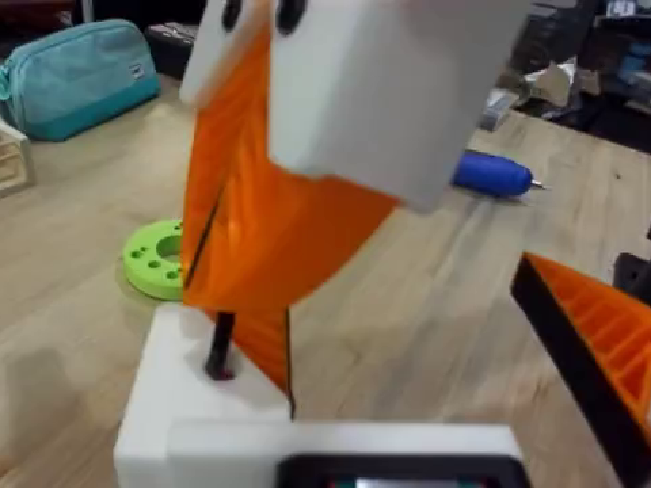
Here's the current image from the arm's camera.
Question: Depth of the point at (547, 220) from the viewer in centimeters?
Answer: Approx. 60.9 centimeters.

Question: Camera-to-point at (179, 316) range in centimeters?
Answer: Approx. 12.9 centimeters.

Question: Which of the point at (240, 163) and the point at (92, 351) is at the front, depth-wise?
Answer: The point at (240, 163).

